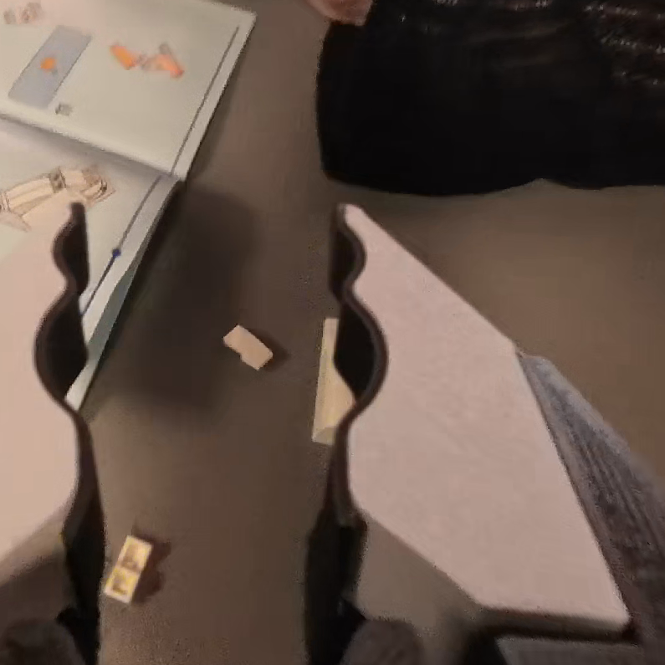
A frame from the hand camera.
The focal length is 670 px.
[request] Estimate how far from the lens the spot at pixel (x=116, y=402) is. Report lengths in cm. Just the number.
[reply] 21.6
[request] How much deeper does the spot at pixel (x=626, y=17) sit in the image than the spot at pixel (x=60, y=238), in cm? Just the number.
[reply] 21.0
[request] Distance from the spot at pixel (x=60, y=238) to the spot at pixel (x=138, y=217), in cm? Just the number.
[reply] 11.9
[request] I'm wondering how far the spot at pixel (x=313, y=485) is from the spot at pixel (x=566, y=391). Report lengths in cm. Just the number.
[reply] 14.1
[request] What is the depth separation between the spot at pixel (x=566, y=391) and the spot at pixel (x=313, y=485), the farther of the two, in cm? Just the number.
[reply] 13.0
